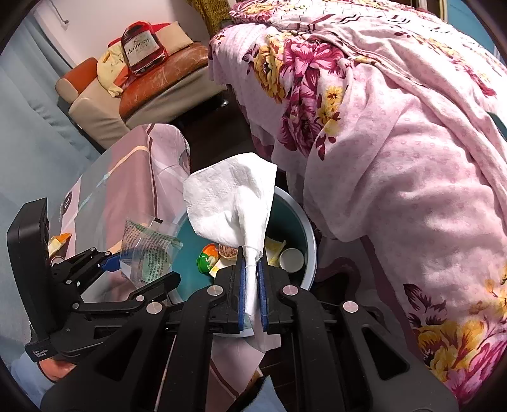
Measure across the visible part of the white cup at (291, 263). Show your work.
True span ≈ 4.3 cm
Edge pixels: (291, 248), (291, 273)
Span in the image = 273 − 248 = 25 px
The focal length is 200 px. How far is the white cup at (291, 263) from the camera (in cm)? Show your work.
Distance from the camera = focal length × true span ÷ span in the image = 200 × 4.3 ÷ 25 = 34.4 cm
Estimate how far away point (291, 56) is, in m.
0.22
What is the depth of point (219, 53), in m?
0.42
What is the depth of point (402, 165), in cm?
12.6
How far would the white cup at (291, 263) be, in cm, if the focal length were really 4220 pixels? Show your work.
Distance from the camera = focal length × true span ÷ span in the image = 4220 × 4.3 ÷ 25 = 725.8 cm
